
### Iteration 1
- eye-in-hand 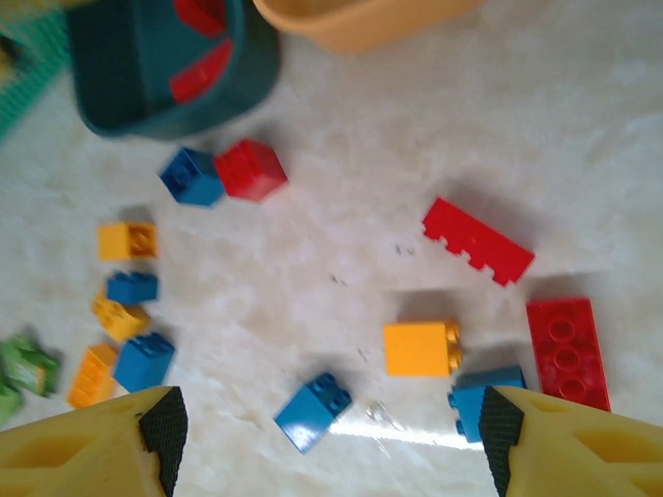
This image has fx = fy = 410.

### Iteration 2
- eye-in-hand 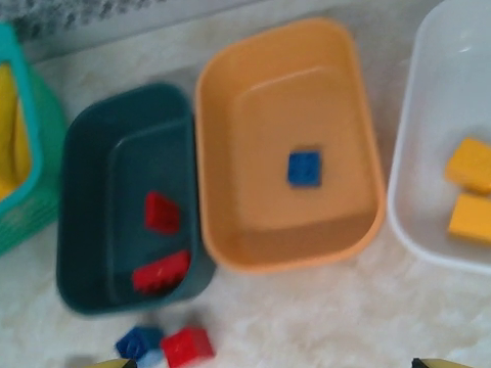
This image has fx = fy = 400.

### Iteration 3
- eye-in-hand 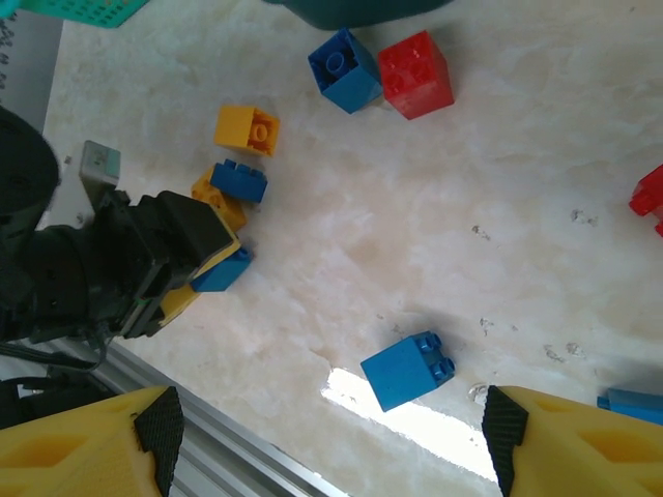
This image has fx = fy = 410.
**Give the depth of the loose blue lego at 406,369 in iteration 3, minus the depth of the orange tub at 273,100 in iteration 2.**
-218 millimetres.

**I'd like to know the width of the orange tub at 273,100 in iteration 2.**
~165 millimetres.

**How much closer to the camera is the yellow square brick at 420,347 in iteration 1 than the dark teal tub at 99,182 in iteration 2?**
243 millimetres.

